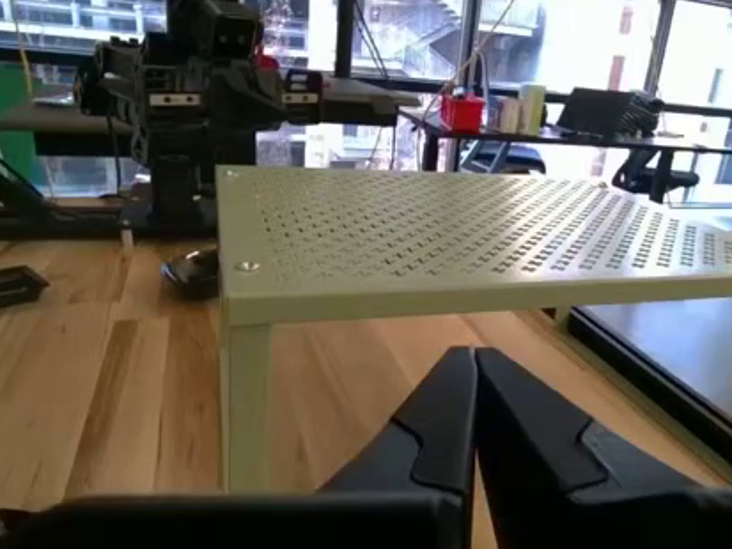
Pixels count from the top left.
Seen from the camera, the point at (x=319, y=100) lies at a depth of 23.5 in.
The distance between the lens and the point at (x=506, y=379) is 3.4 in.
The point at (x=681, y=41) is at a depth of 147.0 in.
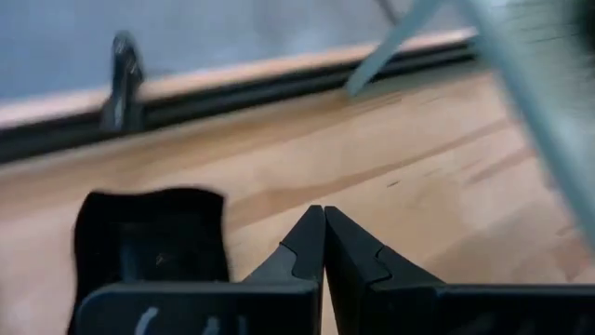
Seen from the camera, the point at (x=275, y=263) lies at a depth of 2.5 in.
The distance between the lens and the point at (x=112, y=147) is 9.0 in.
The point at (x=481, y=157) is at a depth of 13.5 in.
